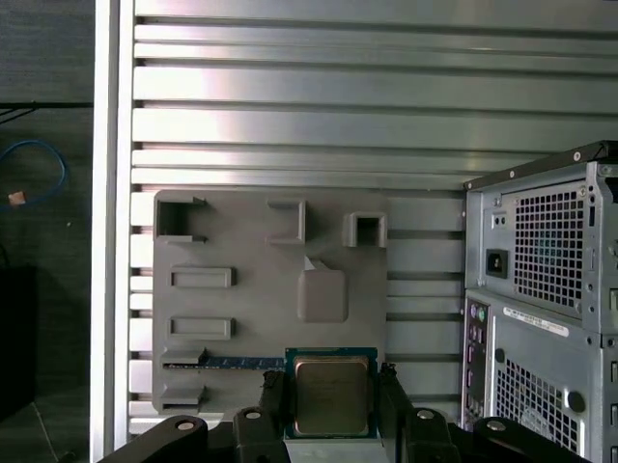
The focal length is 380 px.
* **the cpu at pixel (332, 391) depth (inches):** 5.9
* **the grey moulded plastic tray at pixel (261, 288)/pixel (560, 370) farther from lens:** grey moulded plastic tray at pixel (261, 288)
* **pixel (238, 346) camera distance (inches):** 14.1
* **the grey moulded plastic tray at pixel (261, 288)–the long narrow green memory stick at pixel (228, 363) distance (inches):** 2.8
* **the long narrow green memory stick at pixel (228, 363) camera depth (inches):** 13.5
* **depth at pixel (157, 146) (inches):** 14.3
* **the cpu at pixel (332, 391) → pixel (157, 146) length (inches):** 11.8
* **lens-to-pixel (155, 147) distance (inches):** 14.3
